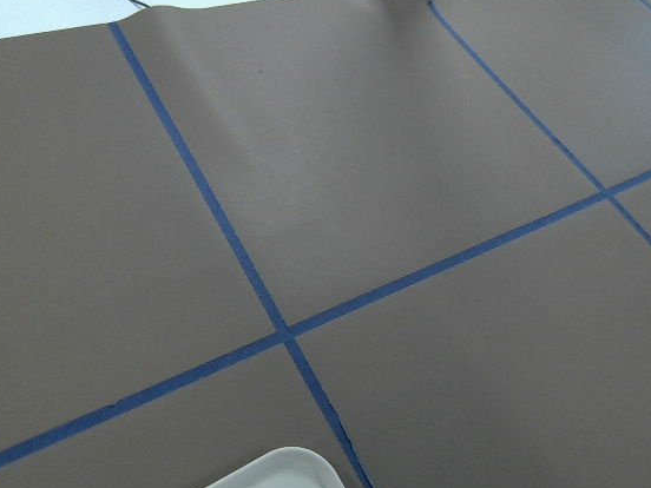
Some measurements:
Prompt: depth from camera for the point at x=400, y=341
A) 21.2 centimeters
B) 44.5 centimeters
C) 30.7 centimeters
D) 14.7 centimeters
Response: B

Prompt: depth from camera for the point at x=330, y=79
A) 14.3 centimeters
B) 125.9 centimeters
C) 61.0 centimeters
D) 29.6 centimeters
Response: C

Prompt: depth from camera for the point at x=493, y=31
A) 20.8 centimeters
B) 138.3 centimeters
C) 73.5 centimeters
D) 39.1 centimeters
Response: C

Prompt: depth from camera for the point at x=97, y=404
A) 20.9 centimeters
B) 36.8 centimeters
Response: B

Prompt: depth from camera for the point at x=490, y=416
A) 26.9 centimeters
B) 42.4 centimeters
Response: B

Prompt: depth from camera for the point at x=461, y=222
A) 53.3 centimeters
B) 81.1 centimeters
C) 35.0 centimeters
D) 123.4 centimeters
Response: A

